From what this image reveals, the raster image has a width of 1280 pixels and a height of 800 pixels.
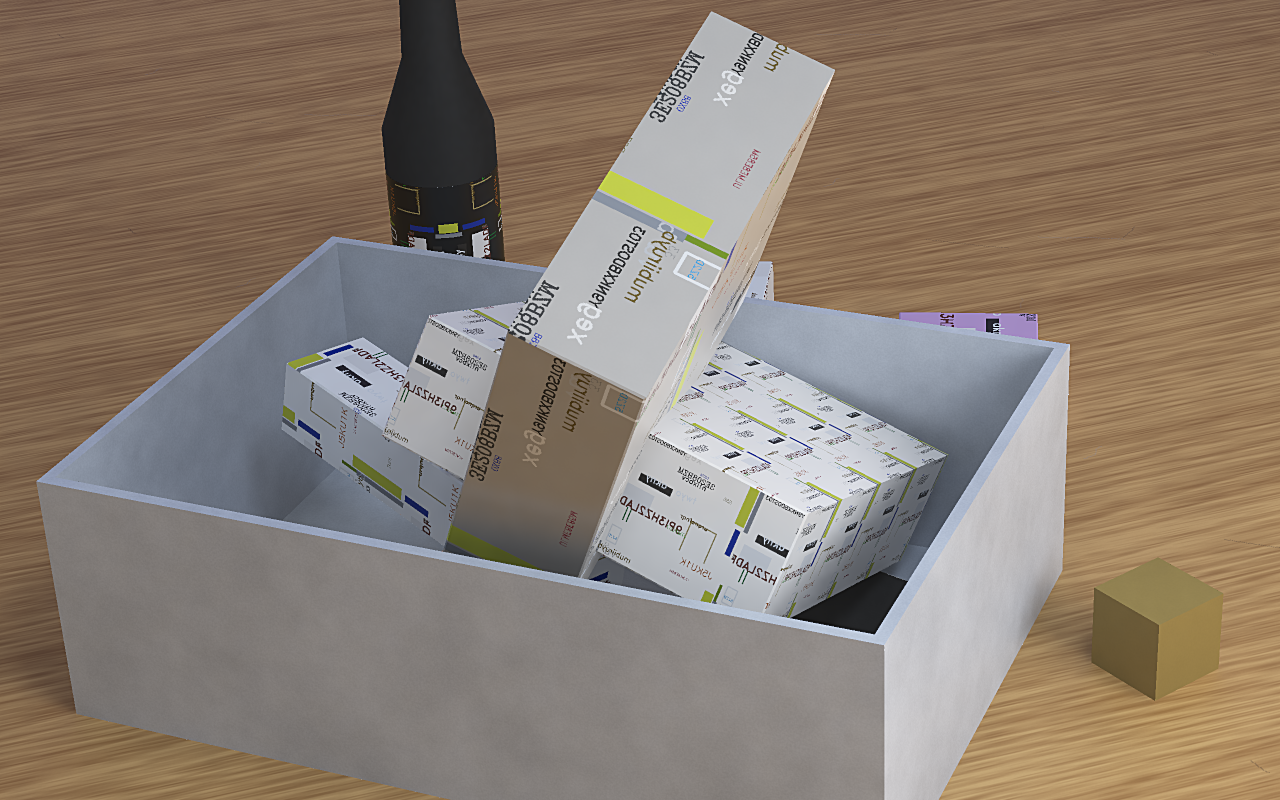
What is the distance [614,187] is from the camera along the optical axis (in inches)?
41.77

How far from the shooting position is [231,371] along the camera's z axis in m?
1.283

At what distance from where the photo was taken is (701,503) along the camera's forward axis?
3.562 feet

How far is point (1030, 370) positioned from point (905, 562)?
11.8cm

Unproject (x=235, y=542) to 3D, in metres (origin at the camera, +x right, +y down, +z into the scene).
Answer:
(-0.168, 0.059, 1.127)

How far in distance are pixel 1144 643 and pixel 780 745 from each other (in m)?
0.205

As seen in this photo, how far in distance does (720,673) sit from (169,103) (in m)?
0.932

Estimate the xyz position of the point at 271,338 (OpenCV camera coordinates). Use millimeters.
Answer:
(-178, -30, 1313)

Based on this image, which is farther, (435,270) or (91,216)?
(91,216)

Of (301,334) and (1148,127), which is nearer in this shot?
(301,334)

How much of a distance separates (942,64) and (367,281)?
2.061 ft

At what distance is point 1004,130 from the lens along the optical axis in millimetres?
1753

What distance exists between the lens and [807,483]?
111.2 cm

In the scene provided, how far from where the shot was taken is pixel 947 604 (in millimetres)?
1095

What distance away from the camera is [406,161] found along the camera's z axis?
1.424 meters

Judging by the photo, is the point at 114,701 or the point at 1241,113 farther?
the point at 1241,113

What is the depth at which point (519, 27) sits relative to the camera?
6.433 ft
